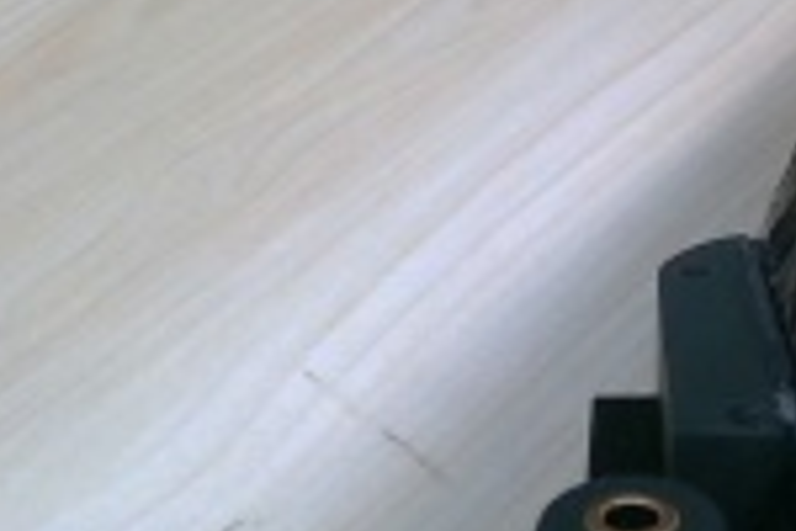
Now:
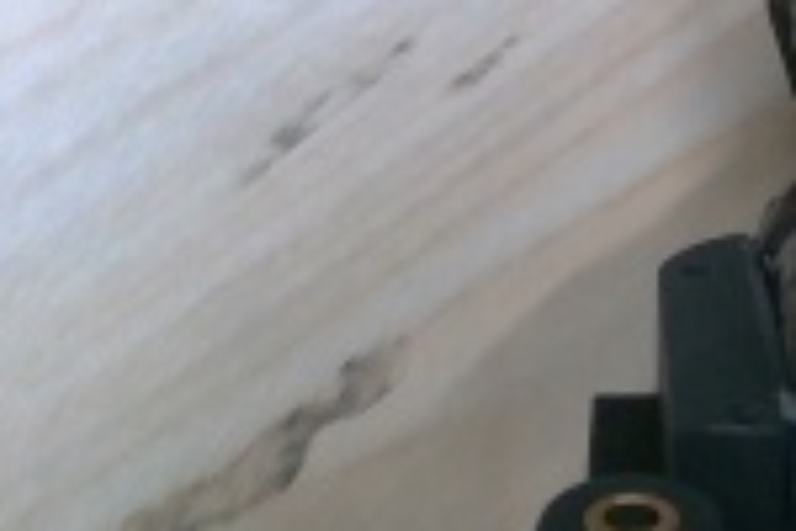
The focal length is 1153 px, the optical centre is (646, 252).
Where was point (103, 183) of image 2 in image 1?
out of view
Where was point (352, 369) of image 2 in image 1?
out of view
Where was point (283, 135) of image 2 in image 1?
out of view
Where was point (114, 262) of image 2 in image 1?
out of view
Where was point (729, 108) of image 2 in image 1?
out of view
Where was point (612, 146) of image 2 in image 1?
out of view
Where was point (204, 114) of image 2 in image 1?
out of view
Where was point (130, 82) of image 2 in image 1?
out of view
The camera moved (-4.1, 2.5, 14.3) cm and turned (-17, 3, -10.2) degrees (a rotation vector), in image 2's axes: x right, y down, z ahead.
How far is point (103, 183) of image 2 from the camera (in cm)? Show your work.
Same point in image 1: out of view, so can't triangulate
Depth by eye ≈ 10.5 cm
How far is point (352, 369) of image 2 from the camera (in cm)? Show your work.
Same point in image 1: out of view, so can't triangulate
Depth by eye ≈ 10.6 cm
